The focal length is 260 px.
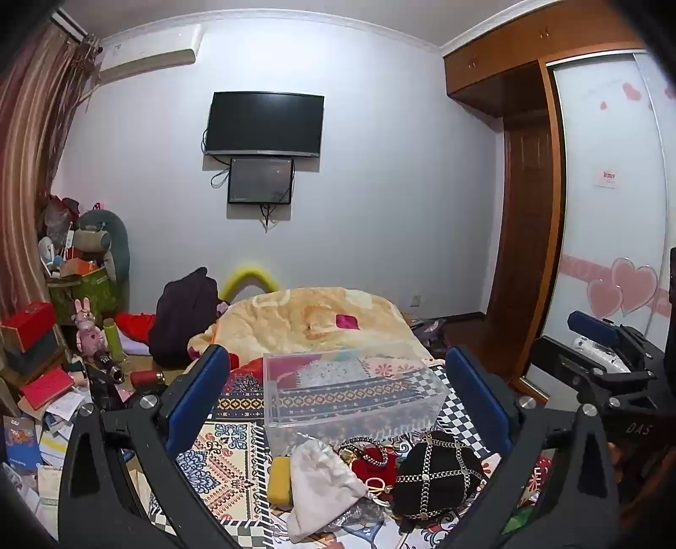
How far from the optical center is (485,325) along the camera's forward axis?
7.270 ft

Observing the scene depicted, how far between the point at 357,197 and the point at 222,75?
4.341 feet

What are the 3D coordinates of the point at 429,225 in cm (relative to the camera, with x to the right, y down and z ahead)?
(72.0, -37.3, 195.1)

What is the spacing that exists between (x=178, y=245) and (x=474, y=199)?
2374 millimetres

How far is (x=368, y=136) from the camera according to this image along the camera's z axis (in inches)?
64.68

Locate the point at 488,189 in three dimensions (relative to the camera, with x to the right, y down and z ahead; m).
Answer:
(1.402, -0.776, 2.050)

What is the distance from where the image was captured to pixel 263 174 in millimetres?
1455

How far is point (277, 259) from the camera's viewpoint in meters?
1.69

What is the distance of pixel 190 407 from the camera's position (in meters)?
0.07

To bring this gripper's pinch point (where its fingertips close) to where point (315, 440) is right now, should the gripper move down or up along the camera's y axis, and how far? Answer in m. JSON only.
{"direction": "down", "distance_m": 0.160}

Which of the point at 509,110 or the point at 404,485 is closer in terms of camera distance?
the point at 404,485

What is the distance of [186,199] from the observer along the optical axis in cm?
141.8

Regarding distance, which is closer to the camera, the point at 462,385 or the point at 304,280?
the point at 462,385

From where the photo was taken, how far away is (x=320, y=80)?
1445mm

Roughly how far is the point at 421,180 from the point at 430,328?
1099 millimetres

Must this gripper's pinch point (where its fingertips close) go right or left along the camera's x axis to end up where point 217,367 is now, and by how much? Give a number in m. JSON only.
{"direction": "left", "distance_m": 0.052}

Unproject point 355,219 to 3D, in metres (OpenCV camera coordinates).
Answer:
(0.120, -0.369, 1.769)

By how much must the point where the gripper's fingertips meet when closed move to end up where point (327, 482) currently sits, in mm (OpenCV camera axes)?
(-11, 187, 78)

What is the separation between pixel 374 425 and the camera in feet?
0.98

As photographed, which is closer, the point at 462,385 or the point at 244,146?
the point at 462,385

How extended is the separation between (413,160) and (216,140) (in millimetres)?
1394

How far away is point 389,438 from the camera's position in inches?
12.67

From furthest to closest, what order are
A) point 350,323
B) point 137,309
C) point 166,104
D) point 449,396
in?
point 137,309 > point 166,104 > point 350,323 > point 449,396

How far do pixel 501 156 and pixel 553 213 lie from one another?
131.1 centimetres

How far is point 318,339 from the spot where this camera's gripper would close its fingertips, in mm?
720

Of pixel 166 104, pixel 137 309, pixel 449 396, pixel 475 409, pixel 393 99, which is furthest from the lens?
pixel 393 99

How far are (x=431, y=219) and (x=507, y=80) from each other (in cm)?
132.5
